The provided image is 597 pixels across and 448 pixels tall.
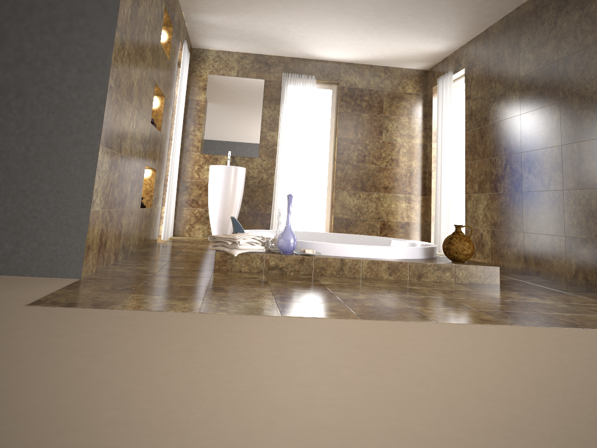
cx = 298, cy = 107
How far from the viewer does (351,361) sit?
1.51m

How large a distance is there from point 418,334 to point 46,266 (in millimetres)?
1934

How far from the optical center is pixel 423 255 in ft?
12.7

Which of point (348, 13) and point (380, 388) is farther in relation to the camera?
point (348, 13)

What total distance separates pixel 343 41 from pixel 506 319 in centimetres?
436

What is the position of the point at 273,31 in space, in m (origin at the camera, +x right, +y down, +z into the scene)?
(-0.30, -0.92, 6.04)

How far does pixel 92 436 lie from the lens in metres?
0.94

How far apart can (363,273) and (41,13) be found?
2.61m

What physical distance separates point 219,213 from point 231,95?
161 cm

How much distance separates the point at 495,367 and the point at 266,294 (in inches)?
50.6

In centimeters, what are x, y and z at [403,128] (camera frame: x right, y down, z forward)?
(146, 29, 703)

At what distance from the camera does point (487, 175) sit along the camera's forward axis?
5229 millimetres

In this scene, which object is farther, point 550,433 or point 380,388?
point 380,388

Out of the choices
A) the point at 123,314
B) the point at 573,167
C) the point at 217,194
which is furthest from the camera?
the point at 217,194

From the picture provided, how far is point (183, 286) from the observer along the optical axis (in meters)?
2.63

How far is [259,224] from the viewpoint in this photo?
6.55 m

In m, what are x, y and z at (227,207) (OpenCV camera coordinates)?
(-0.86, 1.22, 6.14)

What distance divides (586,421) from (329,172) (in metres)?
5.74

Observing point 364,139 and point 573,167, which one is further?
point 364,139

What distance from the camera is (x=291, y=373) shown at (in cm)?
137

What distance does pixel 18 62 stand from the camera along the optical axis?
9.31 feet

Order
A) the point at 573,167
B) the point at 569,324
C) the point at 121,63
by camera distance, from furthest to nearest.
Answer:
the point at 573,167 > the point at 121,63 > the point at 569,324

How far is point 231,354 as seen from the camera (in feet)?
4.93
